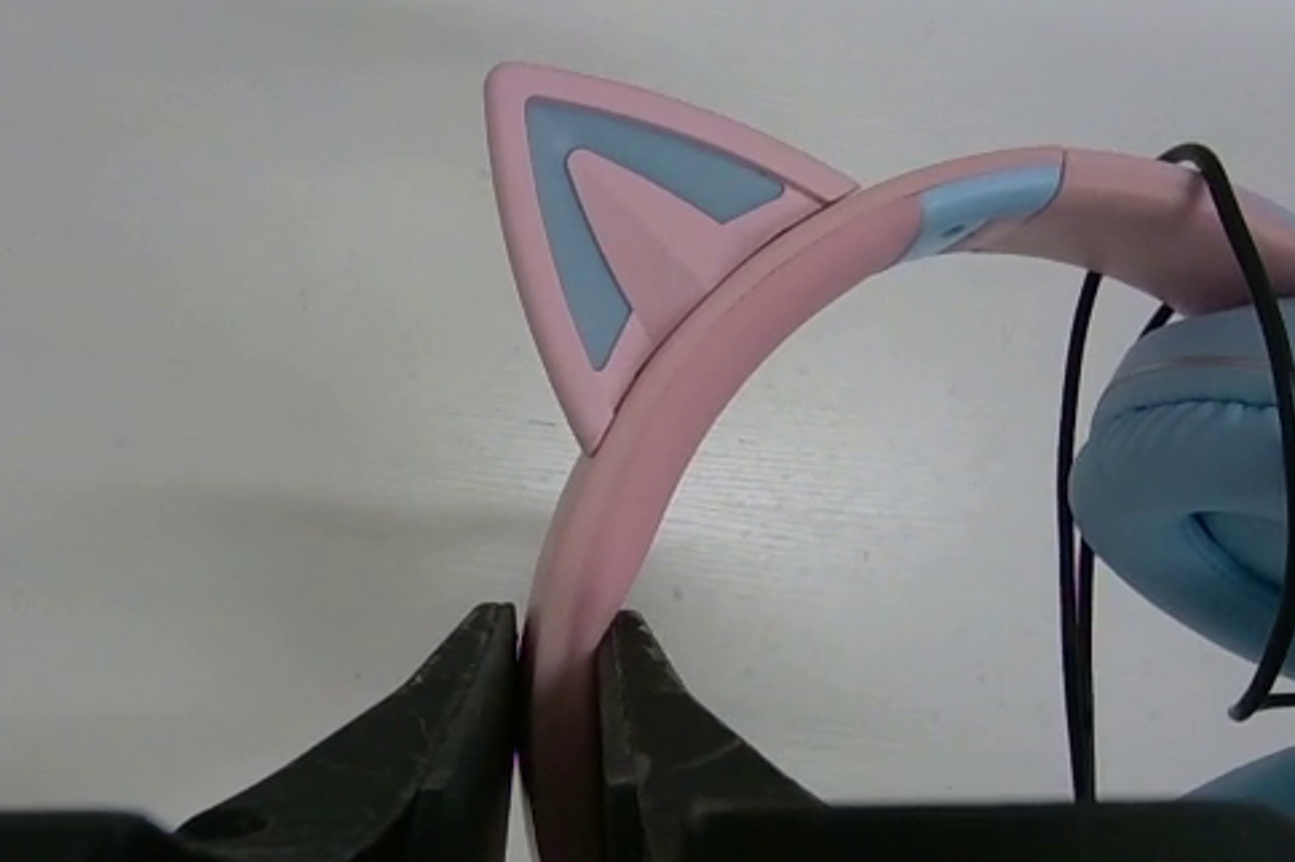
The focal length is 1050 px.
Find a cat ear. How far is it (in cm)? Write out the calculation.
Pixel: (619, 231)
Edges: (485, 86), (702, 301)
Apparent span = sqrt((702 - 485)**2 + (301 - 86)**2) = 305 px
Real span ~ 3.9 cm
Depth = focal length * real span / apparent span = 1050 * 3.9 / 305 = 13.4 cm
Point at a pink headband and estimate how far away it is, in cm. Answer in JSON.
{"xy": [635, 424], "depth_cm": 13.1}
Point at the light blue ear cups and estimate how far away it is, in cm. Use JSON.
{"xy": [1264, 515], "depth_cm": 14.9}
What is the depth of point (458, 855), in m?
0.080
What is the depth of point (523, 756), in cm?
13.3
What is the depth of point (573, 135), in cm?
13.5
